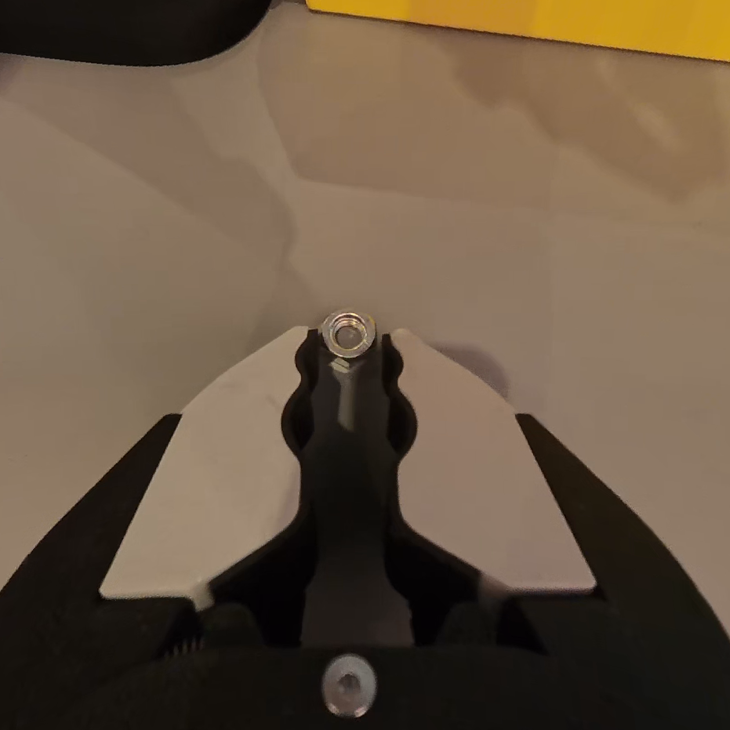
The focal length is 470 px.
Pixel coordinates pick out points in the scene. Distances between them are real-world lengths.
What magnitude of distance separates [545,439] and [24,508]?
144 mm

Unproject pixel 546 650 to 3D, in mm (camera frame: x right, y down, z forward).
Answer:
(22, 35, 58)

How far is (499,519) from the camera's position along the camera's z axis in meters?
0.074

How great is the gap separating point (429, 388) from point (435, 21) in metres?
0.163

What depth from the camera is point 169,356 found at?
5.85 inches

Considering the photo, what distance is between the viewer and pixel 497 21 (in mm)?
182

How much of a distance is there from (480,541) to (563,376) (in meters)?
0.096

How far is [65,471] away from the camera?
0.453 ft

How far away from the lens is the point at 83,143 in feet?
0.553

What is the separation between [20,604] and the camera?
61mm

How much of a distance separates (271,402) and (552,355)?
0.099m

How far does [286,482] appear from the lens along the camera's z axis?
3.15 inches

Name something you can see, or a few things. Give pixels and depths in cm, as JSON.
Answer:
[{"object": "nut", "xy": [349, 337], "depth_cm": 14.5}]

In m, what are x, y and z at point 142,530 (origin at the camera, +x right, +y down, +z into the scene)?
(-0.034, 0.026, 0.071)

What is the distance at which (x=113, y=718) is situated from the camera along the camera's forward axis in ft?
0.156
